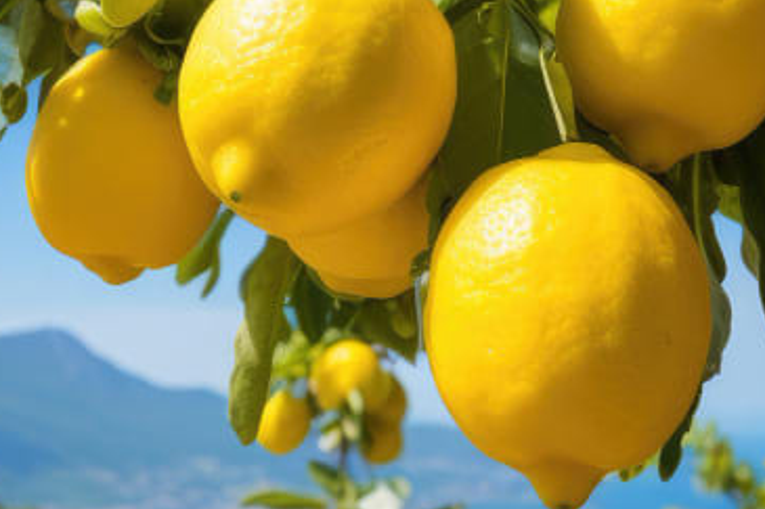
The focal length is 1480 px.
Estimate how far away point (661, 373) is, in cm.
34.8
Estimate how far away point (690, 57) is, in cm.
37.4
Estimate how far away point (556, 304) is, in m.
0.34
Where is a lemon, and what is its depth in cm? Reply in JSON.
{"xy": [569, 319], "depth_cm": 34.2}
